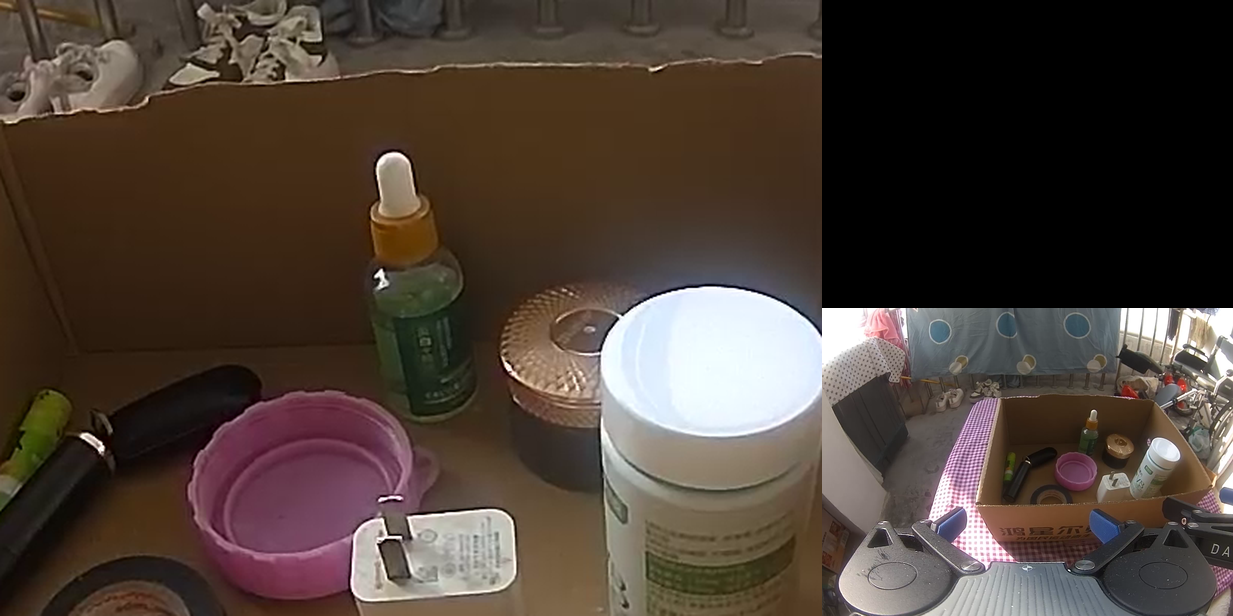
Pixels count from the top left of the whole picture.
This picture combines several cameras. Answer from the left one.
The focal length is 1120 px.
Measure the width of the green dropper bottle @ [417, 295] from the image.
1.2 inches
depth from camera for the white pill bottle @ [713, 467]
8.9 inches
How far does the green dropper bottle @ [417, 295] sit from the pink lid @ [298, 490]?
2.8 inches
